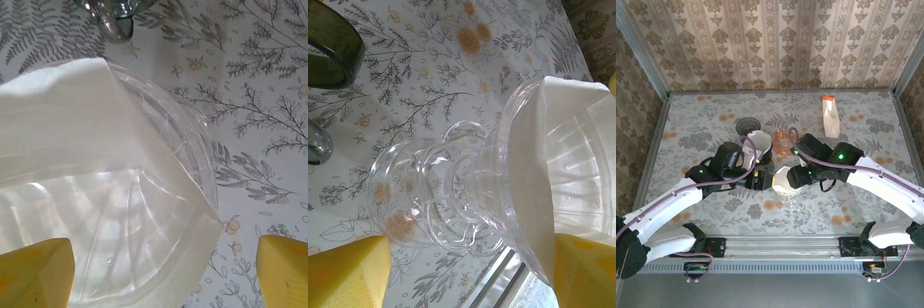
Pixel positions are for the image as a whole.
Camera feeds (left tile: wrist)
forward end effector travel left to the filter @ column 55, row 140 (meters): 0.047
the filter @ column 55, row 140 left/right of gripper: left
